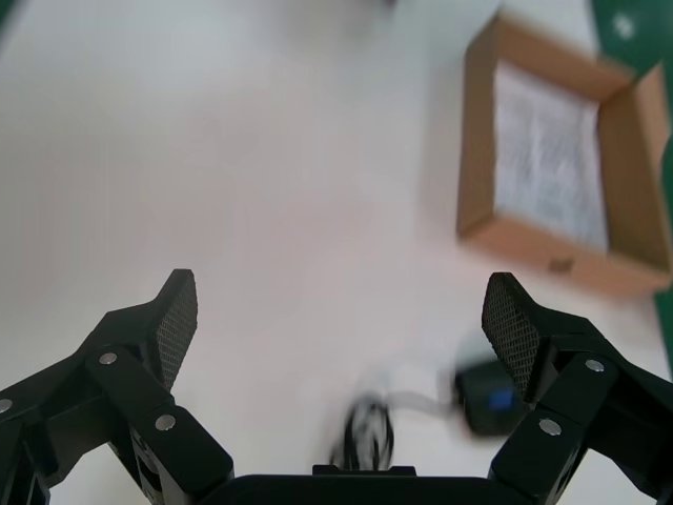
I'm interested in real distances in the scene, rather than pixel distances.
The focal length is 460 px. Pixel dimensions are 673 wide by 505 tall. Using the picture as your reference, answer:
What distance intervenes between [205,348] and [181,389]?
29mm

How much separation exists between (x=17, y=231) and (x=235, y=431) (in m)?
0.189

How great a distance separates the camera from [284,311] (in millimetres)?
318

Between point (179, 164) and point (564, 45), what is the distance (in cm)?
37.1

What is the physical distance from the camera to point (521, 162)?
0.434 m

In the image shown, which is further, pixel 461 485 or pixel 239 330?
pixel 239 330

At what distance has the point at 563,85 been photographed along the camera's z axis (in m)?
0.481

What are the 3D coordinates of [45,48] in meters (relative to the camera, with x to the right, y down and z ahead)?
(-0.223, -0.156, 0.339)

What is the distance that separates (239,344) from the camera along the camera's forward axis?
303 mm

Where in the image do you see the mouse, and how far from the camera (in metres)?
[488,399], 0.326 metres

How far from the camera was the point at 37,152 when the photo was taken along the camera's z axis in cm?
30.7

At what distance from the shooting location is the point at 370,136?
1.306 feet

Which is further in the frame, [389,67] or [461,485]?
[389,67]

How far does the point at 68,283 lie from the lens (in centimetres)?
28.2

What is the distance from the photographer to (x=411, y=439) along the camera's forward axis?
313 mm

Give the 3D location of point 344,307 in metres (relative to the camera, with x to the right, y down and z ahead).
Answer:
(0.005, 0.040, 0.333)

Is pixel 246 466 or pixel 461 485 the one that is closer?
pixel 461 485

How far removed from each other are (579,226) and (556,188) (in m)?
0.041
